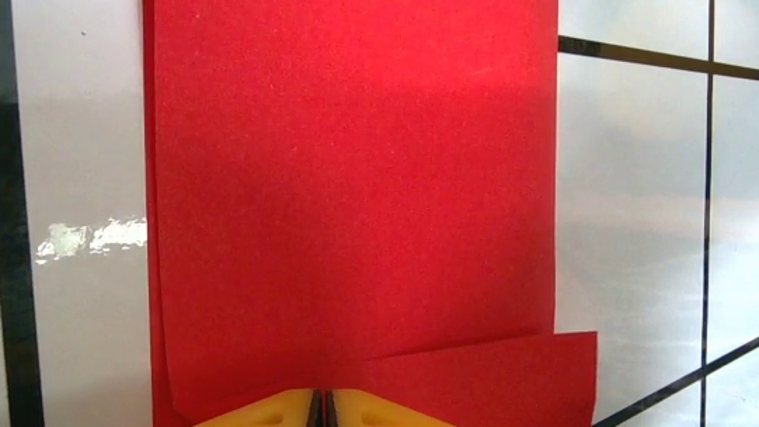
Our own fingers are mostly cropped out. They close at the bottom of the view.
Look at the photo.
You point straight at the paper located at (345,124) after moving 0.2 in right and 1.7 in up.
